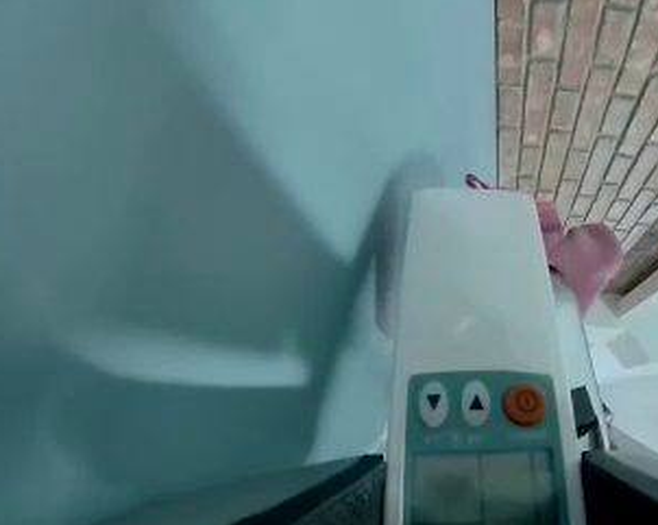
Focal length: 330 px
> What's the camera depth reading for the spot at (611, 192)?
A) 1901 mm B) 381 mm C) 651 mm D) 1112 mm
C
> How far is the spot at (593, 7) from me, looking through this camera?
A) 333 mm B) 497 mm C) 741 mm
A
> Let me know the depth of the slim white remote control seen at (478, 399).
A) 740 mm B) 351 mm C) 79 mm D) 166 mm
C
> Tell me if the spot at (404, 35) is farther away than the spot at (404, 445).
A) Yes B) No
A
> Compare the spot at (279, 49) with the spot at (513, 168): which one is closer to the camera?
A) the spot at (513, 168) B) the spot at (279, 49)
B
